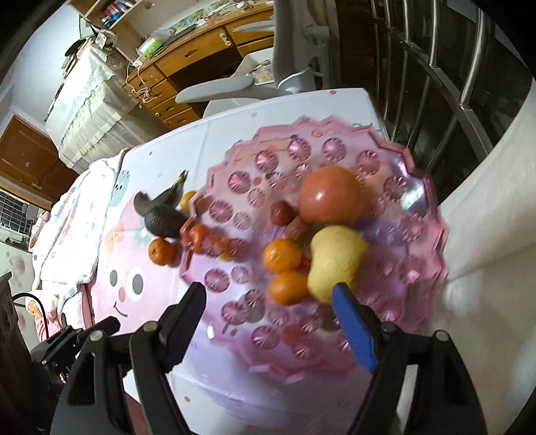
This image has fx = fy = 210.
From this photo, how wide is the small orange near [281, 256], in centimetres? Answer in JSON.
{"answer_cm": 4.3}
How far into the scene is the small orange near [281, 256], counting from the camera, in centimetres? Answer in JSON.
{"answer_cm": 21.3}
